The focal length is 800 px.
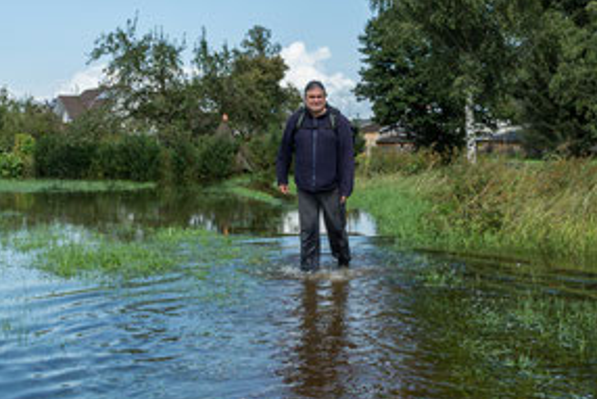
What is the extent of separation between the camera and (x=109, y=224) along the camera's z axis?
1691 centimetres

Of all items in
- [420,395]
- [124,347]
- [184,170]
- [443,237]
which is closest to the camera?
[420,395]

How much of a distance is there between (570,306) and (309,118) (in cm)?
373

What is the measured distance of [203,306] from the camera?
26.2 ft

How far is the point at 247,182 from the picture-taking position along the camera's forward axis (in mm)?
36636

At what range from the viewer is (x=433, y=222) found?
48.6 ft

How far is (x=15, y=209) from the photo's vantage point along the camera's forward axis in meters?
21.3

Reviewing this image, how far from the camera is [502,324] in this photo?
7208 mm

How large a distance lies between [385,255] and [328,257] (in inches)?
35.6

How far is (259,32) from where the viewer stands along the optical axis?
74.1 meters

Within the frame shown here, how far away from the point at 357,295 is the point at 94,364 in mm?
3448

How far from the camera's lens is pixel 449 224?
14402mm

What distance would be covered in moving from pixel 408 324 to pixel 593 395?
2.19 meters

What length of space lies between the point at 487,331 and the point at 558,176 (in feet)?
26.2

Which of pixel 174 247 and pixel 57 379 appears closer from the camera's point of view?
pixel 57 379

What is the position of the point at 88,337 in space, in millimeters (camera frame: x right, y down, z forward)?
(-1741, 1138, 6655)

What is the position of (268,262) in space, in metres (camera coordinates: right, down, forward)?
(-0.43, 0.87, 11.20)

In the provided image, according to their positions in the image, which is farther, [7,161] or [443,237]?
[7,161]

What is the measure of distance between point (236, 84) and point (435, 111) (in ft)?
36.9

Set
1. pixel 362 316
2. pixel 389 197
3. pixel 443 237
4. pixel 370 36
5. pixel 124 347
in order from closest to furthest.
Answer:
pixel 124 347 < pixel 362 316 < pixel 443 237 < pixel 389 197 < pixel 370 36

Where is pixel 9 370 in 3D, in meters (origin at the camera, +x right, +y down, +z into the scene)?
(-2.05, 1.21, 5.69)

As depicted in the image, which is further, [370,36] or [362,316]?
[370,36]

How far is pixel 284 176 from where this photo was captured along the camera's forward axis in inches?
425
